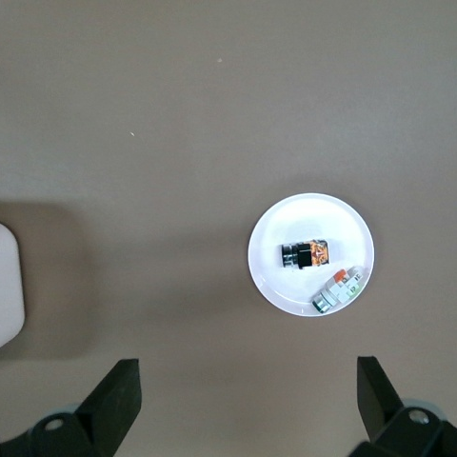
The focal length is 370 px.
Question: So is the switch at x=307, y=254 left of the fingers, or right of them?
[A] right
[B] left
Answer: A

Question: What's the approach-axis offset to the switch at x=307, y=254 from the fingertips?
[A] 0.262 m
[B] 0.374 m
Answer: B

